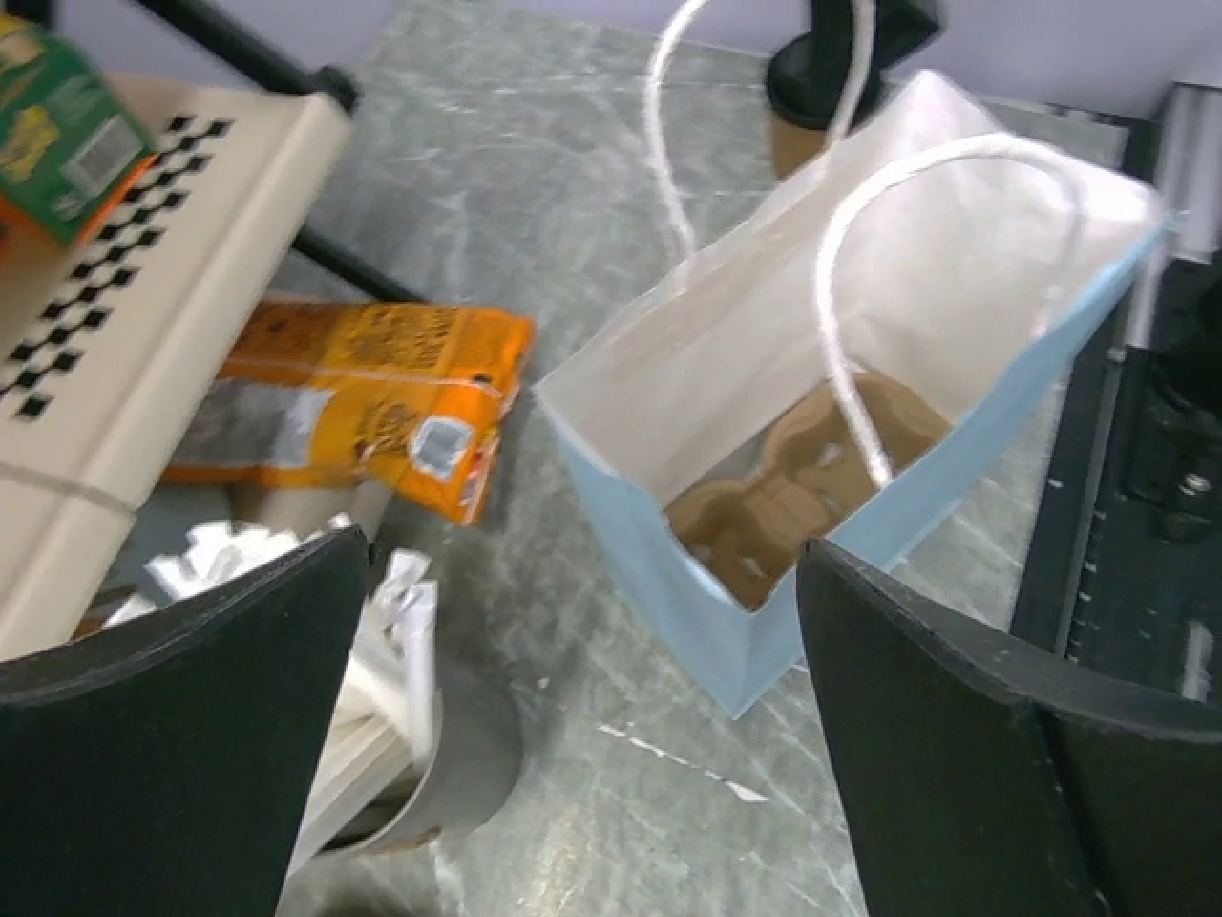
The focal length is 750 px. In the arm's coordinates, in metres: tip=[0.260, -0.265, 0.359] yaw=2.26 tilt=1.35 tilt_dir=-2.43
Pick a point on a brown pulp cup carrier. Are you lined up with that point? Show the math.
Brown pulp cup carrier: pixel (745, 526)
Where the gripper would land if lowered straight down: (668, 746)
Error right in the picture ≈ 0.054 m
Error up in the picture ≈ 0.129 m
Picture right, in the arm's axes = (cos(yaw), sin(yaw)) = (cos(2.26), sin(2.26)) = (-0.636, 0.772)
Picture up, in the arm's axes = (-sin(yaw), cos(yaw)) = (-0.772, -0.636)
Move = error right × picture right + error up × picture up = 0.054 × (-0.636, 0.772) + 0.129 × (-0.772, -0.636) = (-0.134, -0.040) m
New position = tip + move = (0.260, -0.265) + (-0.134, -0.040) = (0.126, -0.305) m
Length of the move = √((-0.134)² + (-0.040)²) = 0.140 m
Lined up (within 0.02 m)? 0.140 ≥ 0.02, so no
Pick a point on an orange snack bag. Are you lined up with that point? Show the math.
Orange snack bag: pixel (329, 396)
Where the gripper would land if lowered straight down: (668, 746)
Error right in the picture ≈ -0.220 m
Error up in the picture ≈ 0.215 m
Picture right, in the arm's axes = (cos(yaw), sin(yaw)) = (cos(2.26), sin(2.26)) = (-0.636, 0.772)
Picture up, in the arm's axes = (-sin(yaw), cos(yaw)) = (-0.772, -0.636)
Move = error right × picture right + error up × picture up = -0.220 × (-0.636, 0.772) + 0.215 × (-0.772, -0.636) = (-0.026, -0.307) m
New position = tip + move = (0.260, -0.265) + (-0.026, -0.307) = (0.234, -0.572) m
Length of the move = √((-0.026)² + (-0.307)²) = 0.308 m
Lined up (within 0.02 m)? 0.308 ≥ 0.02, so no
